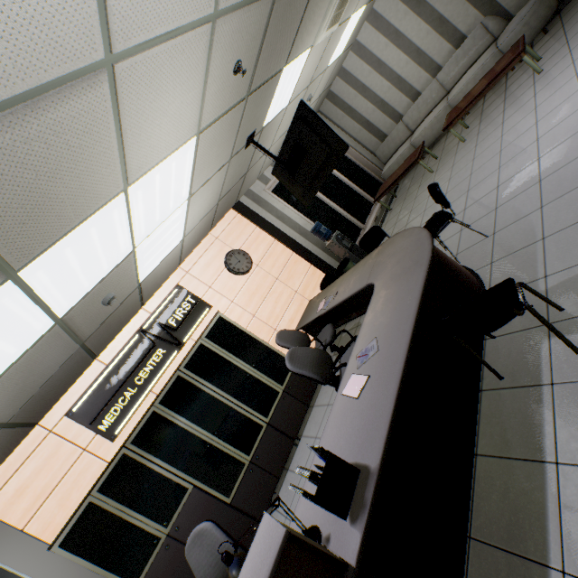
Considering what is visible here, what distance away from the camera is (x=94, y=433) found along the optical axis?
403cm

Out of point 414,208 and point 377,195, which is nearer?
point 414,208

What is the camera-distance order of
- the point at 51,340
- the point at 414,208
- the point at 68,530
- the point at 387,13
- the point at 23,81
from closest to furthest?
the point at 23,81 < the point at 51,340 < the point at 68,530 < the point at 414,208 < the point at 387,13

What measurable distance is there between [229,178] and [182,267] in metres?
1.87

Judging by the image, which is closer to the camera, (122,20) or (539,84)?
(122,20)

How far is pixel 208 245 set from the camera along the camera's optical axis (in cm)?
583

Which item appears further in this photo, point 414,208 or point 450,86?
point 450,86

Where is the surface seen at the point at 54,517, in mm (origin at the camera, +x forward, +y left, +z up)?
(3574, 2898, -2831)

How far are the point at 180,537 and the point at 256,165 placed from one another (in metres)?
6.20

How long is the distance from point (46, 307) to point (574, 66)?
7017mm

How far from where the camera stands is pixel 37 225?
177 cm

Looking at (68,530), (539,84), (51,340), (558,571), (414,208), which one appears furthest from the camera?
(414,208)

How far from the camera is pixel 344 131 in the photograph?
9.20 metres

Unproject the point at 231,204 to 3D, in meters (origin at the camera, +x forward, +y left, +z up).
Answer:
(6.15, 1.22, 1.80)

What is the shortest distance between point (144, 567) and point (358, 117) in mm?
10653

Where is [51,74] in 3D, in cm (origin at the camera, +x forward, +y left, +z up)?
(131, 108, 97)

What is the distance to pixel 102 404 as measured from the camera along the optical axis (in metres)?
4.14

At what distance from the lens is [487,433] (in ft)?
6.89

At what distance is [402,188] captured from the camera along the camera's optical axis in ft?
26.8

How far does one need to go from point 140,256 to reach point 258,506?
3.68 m

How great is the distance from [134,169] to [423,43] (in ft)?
26.4

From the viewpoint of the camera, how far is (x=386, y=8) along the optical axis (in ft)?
22.0

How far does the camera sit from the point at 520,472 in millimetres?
1785
